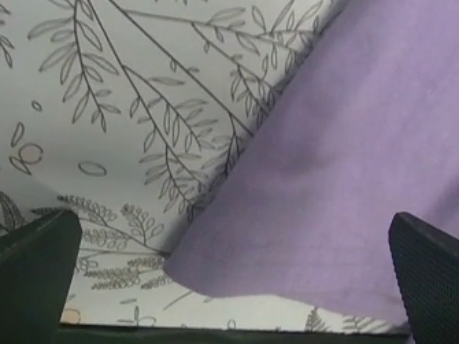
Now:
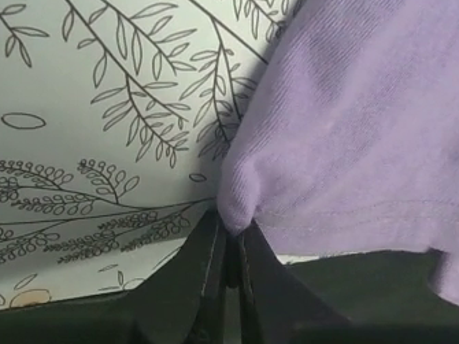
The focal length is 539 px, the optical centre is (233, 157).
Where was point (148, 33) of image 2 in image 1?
[185, 119]
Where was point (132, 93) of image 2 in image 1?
[168, 159]
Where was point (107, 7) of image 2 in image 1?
[161, 98]
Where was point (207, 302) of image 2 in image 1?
on the gripper
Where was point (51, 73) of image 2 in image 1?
[117, 137]
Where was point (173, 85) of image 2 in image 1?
[197, 158]
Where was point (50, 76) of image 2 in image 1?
[116, 139]
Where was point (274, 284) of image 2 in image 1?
on the gripper
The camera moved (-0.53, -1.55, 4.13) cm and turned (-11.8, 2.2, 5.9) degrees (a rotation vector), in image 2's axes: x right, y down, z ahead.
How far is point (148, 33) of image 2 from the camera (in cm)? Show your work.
Match in image 1: (185, 119)
Lens distortion: small
Without the rotation = (185, 119) rotated by (11.8, -2.2, -5.9) degrees = (152, 10)
Shift in y = 10 - 33 = -23 px
Pixels from centre = 10 - 157 = -147 px
Depth = (focal length × move down - pixels from centre × move ahead) / shift = (539 × (-1.55) - (-147) × 4.13) / (-23) = (-835.45 - (-607.11)) / (-23) = -228.34 / (-23) = 9.9 cm
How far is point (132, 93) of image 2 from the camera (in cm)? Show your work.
Match in image 1: (168, 159)
Lens distortion: small
Without the rotation = (168, 159) rotated by (11.8, -2.2, -5.9) degrees = (140, 54)
Shift in y = 54 - 93 = -39 px
Pixels from centre = 54 - 157 = -103 px
Depth = (focal length × move down - pixels from centre × move ahead) / shift = (539 × (-1.55) - (-103) × 4.13) / (-39) = (-835.45 - (-425.39)) / (-39) = -410.06 / (-39) = 10.5 cm
